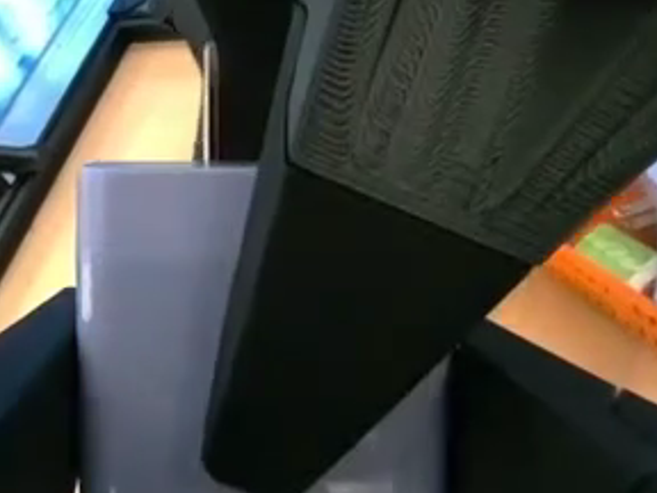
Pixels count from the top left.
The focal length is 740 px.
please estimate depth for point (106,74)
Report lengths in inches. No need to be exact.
23 inches.

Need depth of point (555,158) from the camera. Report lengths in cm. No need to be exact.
7 centimetres.

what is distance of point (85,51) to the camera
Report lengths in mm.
585 millimetres.

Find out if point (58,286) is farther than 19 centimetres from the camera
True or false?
True.

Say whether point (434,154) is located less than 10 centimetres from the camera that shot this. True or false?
True.

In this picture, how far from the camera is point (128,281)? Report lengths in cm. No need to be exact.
8 centimetres.

